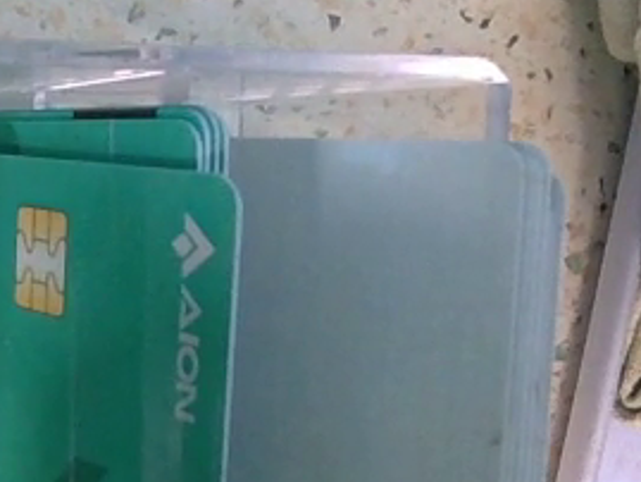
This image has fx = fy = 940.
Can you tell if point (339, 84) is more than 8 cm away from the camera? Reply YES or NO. YES.
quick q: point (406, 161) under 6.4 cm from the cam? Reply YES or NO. NO.
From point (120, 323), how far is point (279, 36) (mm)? Around 87 mm.
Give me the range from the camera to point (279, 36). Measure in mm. Around 158 mm.
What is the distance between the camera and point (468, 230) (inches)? Around 3.7 in.
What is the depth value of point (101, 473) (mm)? Around 84 mm.
